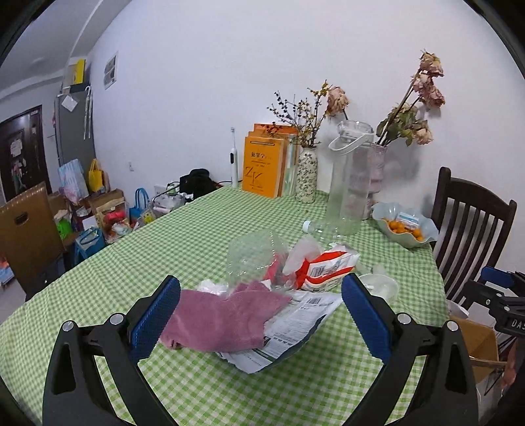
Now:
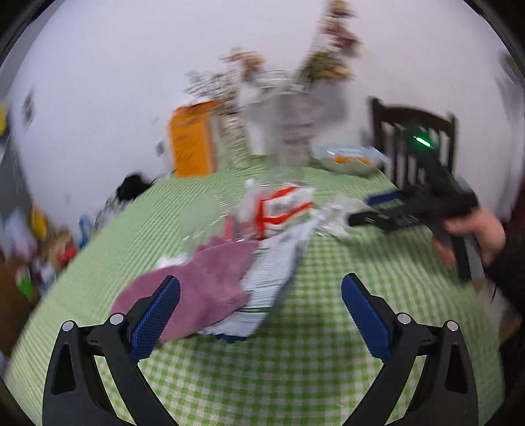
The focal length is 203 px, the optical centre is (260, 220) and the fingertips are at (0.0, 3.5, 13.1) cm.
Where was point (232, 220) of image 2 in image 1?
[276, 267]
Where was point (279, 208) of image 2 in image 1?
[321, 271]
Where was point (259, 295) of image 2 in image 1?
[273, 345]
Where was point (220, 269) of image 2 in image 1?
[251, 311]
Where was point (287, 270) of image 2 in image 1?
[303, 333]
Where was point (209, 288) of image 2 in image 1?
[237, 324]
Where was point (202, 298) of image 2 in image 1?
[230, 332]
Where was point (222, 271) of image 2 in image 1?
[252, 313]
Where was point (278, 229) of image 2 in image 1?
[315, 288]
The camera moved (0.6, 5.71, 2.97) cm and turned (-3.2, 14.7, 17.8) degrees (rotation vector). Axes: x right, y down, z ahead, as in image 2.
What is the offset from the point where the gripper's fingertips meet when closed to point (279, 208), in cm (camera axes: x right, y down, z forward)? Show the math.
In image 1: (321, 271)
Lens distortion: small
With the camera's turn undone = (321, 271) rotated by (3.2, -14.7, -17.8) degrees = (278, 245)
Disparity in y = 245 - 208 = 37 px
Pixels from centre = 245 - 220 = 25 px
Depth = (focal length · move down - pixels from centre · move ahead) / disparity = (203 · 5.71 - 25 · 2.97) / 37 = (1159.13 - 74.25) / 37 = 1084.88 / 37 = 29.3 cm
Right of the camera = (x - centre x) · depth / focal length = (279 - 260) · 29.3 / 203 = 2.7 cm
Down from the camera = (y - centre y) · depth / focal length = (208 - 220) · 29.3 / 203 = -1.7 cm
From the fingertips = (right, down, depth) - fingertips = (2.7, -1.7, 29.3) - (0.0, 3.5, 13.1) = (2.7, -5.2, 16.2) cm
Between the fingers? no
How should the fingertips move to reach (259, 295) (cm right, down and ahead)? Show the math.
In image 1: (273, 345)
Lens distortion: too large to triangulate
Depth by eye ≈ 17.5 cm
Right of the camera ≈ 0.0 cm
Down from the camera ≈ 6.9 cm
From the fingertips = (right, down, depth) - fingertips = (0.0, 6.9, 17.5) - (0.0, 3.5, 13.1) = (0.0, 3.4, 4.4) cm
Between the fingers? no
